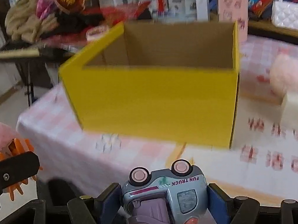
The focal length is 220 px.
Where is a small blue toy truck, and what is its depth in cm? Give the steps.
Location: (168, 199)
Endpoints: (124, 211), (207, 195)
Size in the image = √((207 - 124)² + (211 - 195)²) = 85 px
Actual size ≈ 4.8 cm
Depth = focal length × actual size / size in the image = 220 × 4.8 / 85 = 12.4 cm
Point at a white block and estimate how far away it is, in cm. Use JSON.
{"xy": [295, 111], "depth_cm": 27.8}
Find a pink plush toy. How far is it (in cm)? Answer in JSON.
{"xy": [292, 74], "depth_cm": 27.8}
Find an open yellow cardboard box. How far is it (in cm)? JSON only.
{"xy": [153, 99], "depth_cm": 26.7}
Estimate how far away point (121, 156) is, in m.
0.303
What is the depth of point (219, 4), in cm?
50.3
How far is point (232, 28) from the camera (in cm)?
36.7
